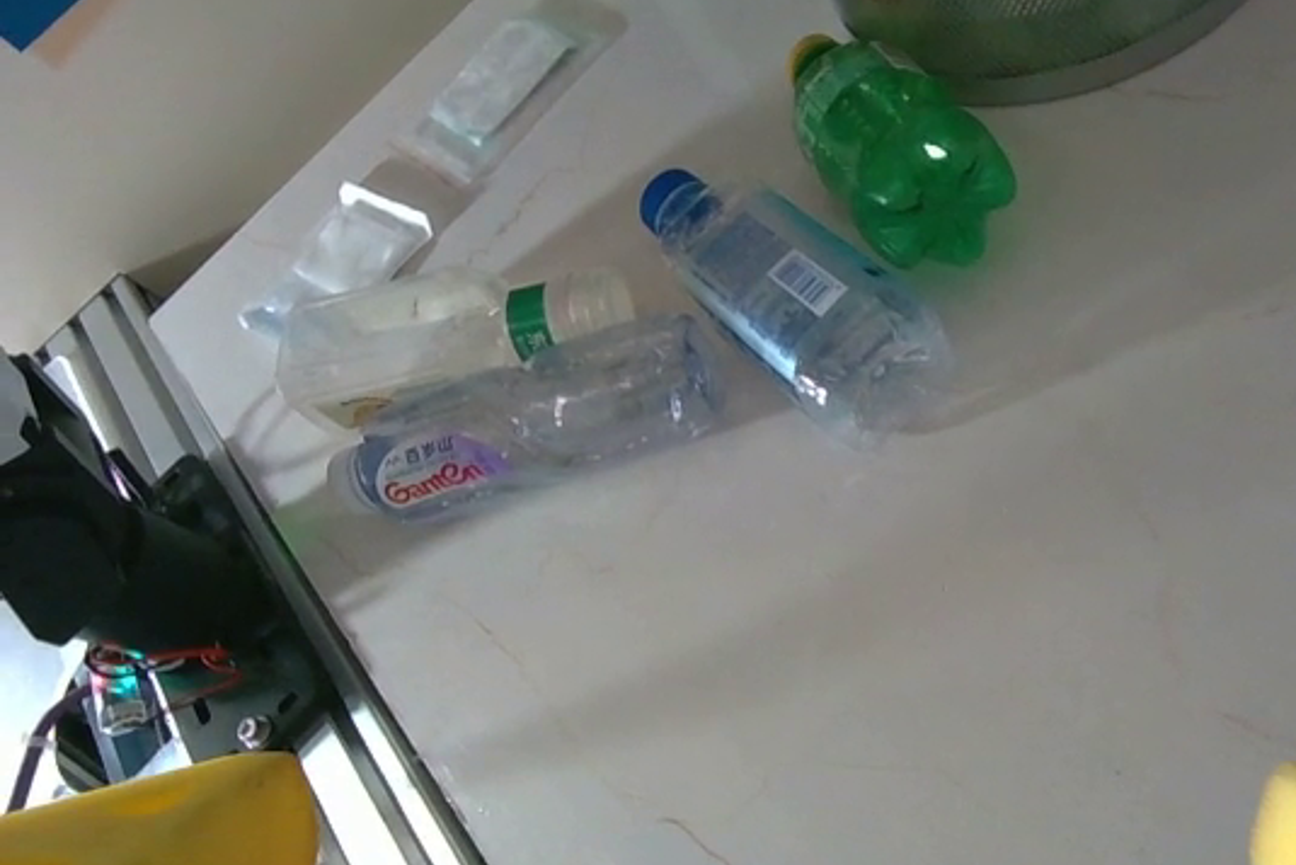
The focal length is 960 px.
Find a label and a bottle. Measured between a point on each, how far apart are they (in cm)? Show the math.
Label: pixel (529, 333), depth: about 42.0 cm
Bottle: pixel (916, 168), depth: about 35.1 cm
Offset across the image: about 16.8 cm
Depth offset = 42.0 - 35.1 = 6.9 cm
Straight-line distance = sqrt(offset across the image^2 + depth offset^2) = sqrt(16.8^2 + 6.9^2) = 18.2 cm
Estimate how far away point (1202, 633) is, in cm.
30.4
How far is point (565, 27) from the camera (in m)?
0.584
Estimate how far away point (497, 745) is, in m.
0.381
